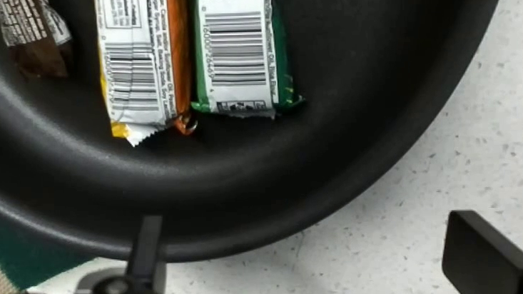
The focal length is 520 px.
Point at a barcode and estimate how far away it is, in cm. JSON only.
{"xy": [235, 64], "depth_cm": 22.5}
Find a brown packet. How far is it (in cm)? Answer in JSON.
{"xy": [33, 25], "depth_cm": 23.7}
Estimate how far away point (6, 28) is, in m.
0.241
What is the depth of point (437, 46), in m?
0.187
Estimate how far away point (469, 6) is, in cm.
17.2
